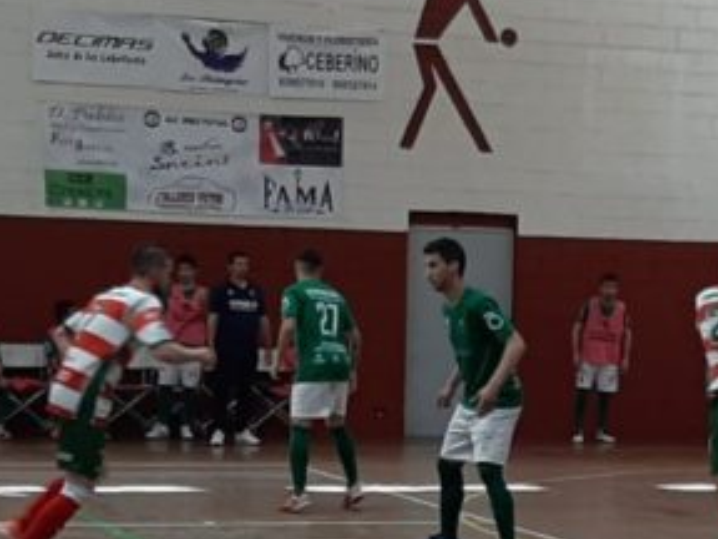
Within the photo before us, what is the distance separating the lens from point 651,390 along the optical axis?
23533 mm

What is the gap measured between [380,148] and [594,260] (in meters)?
3.09

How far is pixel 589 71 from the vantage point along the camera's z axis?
76.4 ft

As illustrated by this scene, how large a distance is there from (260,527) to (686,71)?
12210 mm

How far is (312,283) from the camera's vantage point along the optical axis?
14.1 meters

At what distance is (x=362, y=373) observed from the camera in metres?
22.6

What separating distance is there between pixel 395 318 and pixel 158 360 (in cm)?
1226

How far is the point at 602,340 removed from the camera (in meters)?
22.7

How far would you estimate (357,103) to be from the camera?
2247cm

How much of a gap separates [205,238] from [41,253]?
74.9 inches

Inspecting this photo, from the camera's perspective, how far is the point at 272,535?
12.8 m

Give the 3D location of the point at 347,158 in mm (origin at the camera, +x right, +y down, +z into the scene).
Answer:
(-126, -1321, 22431)

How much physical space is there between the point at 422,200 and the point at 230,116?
2558mm

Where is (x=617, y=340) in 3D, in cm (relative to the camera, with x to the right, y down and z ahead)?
(315, 87, 2276)

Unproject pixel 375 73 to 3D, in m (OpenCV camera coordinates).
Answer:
(0.20, -2.34, 22.49)

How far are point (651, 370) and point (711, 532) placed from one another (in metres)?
10.1

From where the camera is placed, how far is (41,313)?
21.5m

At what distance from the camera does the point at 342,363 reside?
1396 centimetres
